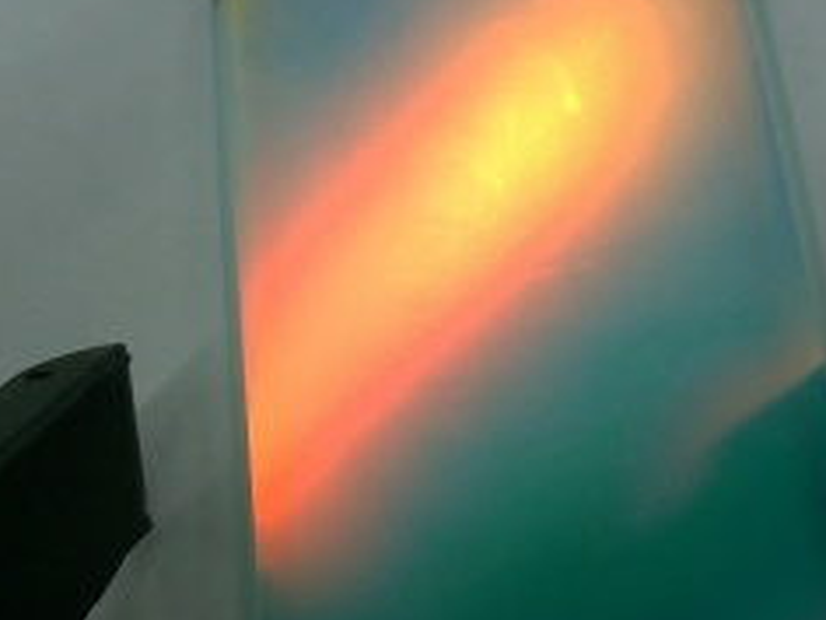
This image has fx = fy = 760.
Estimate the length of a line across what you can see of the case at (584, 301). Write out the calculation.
True size ~ 8.1 cm
Endpoints: (242, 321), (822, 288)
Size in pixels = sqrt((822 - 242)**2 + (321 - 288)**2) = 581 px
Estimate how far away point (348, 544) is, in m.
0.086
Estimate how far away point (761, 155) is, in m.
0.111
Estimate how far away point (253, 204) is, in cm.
11.3
